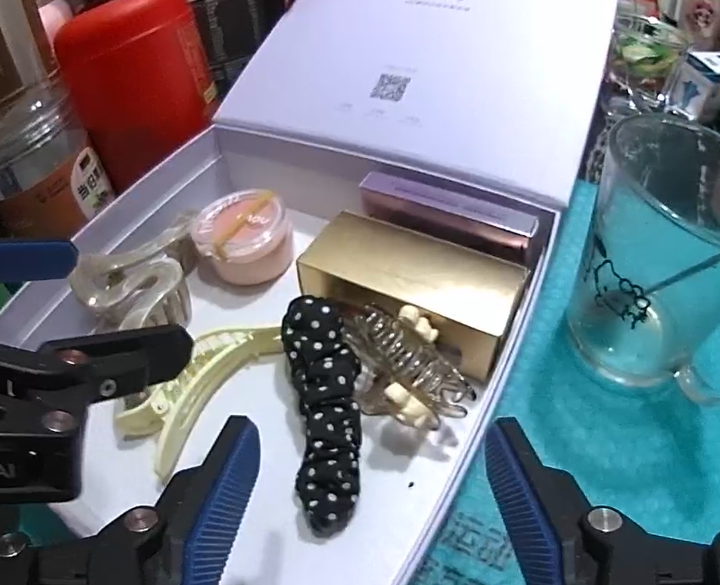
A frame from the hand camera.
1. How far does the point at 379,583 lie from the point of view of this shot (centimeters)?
15 cm
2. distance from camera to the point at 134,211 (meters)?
0.25 m
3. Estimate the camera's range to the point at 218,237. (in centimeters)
24 cm
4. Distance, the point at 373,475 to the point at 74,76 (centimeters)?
29 cm
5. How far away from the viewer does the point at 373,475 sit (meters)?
0.18 m
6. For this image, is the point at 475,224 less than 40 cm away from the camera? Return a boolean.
true
